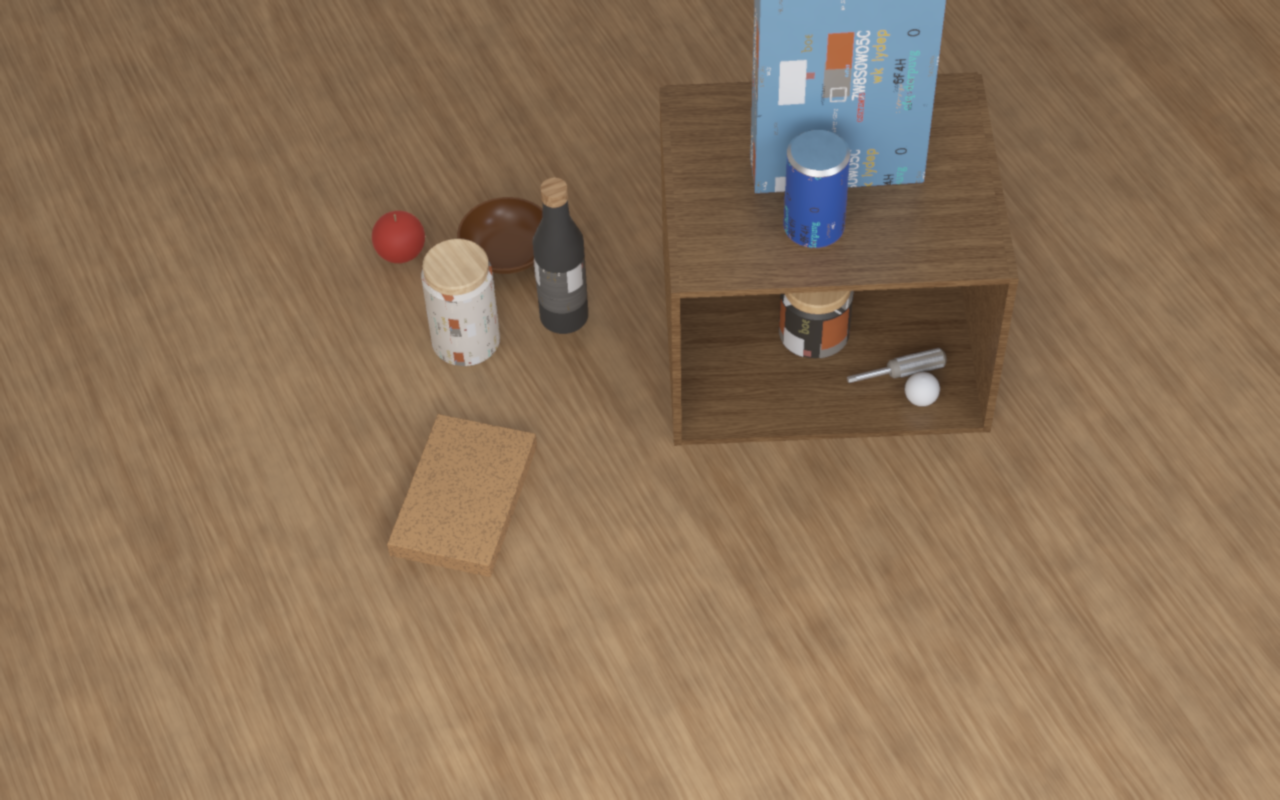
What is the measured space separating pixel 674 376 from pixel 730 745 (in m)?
0.415

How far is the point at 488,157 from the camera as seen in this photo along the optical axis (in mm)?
2825

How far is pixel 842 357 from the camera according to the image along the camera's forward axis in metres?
2.608

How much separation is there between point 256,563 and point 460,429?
0.916 feet

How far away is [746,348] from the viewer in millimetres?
2620

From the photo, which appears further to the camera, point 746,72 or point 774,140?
point 746,72

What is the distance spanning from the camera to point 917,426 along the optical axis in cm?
254.6

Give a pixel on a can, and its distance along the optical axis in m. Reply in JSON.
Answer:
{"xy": [816, 188], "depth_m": 2.273}

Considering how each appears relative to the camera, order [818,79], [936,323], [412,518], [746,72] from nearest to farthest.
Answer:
[818,79] < [412,518] < [936,323] < [746,72]

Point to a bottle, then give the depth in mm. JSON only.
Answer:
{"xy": [559, 263], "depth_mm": 2544}

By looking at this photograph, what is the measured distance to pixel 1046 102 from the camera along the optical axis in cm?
286.1

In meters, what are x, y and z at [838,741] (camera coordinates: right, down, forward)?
(0.210, 0.362, 2.317)

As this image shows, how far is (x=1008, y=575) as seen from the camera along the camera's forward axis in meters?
2.434

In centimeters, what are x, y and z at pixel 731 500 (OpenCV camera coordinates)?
(10.5, 11.5, 250.2)

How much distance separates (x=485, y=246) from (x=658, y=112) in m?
0.316

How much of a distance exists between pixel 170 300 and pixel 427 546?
0.512m

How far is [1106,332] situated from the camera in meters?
2.633

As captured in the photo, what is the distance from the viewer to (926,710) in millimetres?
2336

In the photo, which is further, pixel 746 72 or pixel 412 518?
pixel 746 72
